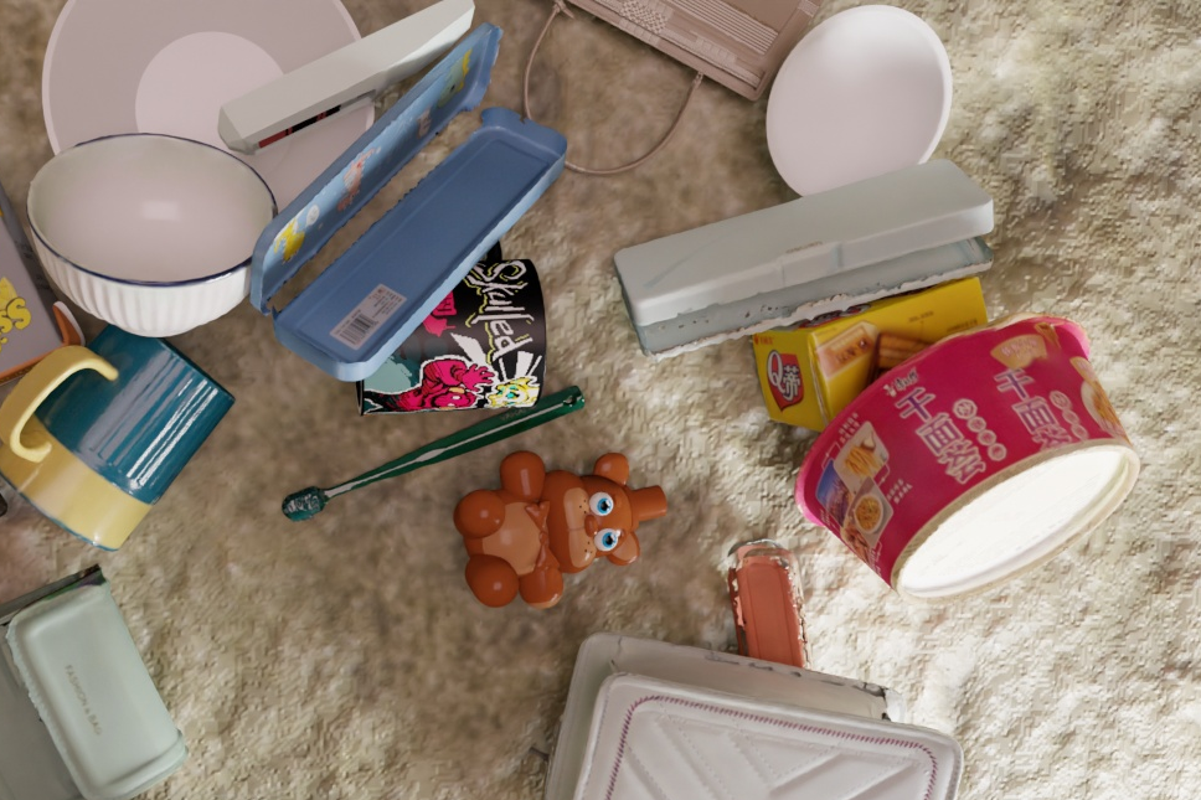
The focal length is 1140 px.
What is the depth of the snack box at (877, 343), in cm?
65.9
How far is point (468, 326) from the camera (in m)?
0.592
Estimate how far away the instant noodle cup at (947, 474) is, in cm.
62.2
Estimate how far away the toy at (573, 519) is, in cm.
65.9
